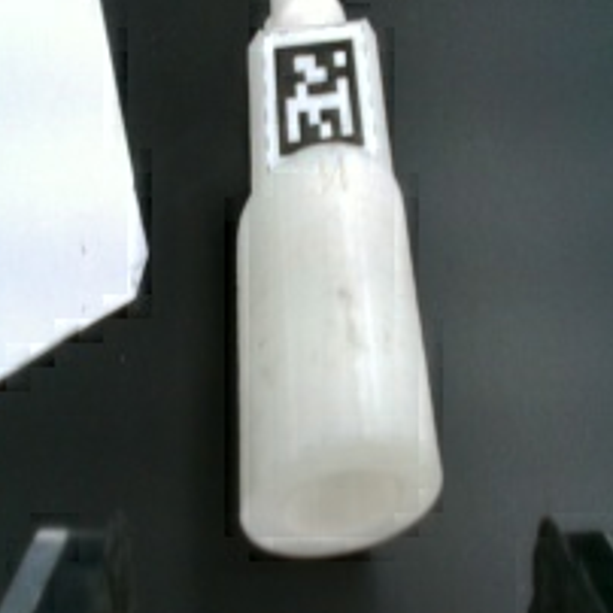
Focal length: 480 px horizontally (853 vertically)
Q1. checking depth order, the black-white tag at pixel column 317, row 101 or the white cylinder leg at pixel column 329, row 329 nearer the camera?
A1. white cylinder leg

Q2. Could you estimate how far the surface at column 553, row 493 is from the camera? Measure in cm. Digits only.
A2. 12.9

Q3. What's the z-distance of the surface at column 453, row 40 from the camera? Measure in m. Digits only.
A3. 0.159

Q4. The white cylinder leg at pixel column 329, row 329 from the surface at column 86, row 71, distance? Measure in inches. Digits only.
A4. 4.1

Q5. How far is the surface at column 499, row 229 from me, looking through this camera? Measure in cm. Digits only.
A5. 14.5

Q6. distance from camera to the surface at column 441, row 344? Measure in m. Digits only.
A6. 0.137

